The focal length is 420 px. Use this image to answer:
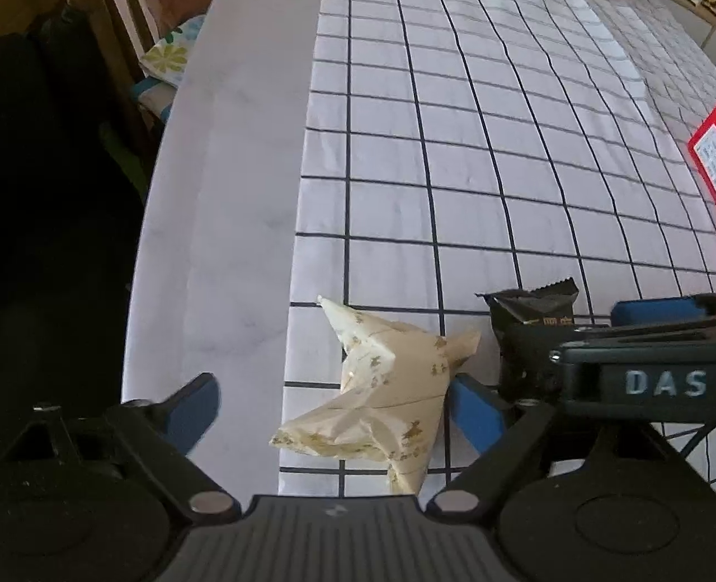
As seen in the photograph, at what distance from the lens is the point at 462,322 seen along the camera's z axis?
0.203 meters

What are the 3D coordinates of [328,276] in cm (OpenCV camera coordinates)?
(-1.5, -0.7, 20.4)

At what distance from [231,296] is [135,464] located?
132 mm

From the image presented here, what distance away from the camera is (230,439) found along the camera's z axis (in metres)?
0.168

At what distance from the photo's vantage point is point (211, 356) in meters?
0.182

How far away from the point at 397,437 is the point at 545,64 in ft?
1.155

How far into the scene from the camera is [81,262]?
38.5 centimetres

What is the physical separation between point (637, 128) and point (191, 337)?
15.44 inches

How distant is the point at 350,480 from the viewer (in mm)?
165

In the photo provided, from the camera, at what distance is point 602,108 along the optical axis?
301 millimetres

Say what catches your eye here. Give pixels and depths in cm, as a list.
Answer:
- cream packet [384,409]: 13.9 cm

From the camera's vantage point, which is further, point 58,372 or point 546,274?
point 58,372

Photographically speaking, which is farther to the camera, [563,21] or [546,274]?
[563,21]

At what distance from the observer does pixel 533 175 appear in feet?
0.822

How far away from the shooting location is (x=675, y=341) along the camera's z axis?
71 mm

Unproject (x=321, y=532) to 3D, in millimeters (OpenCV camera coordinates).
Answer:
(-5, 36, 54)

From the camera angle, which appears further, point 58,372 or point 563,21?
point 563,21

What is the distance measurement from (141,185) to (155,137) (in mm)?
134
